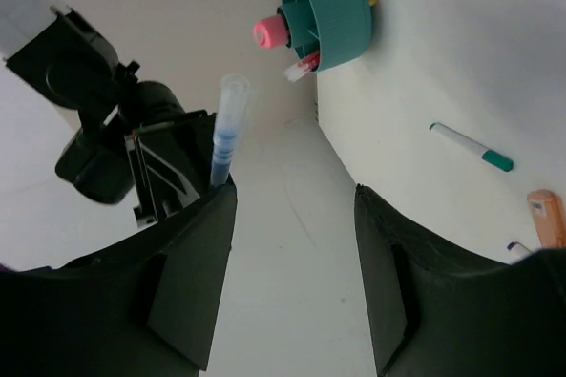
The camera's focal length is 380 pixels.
If the teal-tipped pen at (472, 149) were moved to the opposite side of the gripper, would it then be to the left of the gripper from the camera's view?
A. no B. yes
=> B. yes
A vertical line sweeps across the photo from right to left. Which does it reach last, the red pen at (303, 66) or the teal-tipped pen at (472, 149)?
A. the red pen B. the teal-tipped pen
=> A. the red pen
Suppose a haze effect is added that grows stronger toward the top of the picture; which of the teal-tipped pen at (472, 149) or the red pen at (303, 66) looks hazier?
A. the teal-tipped pen B. the red pen
=> B. the red pen
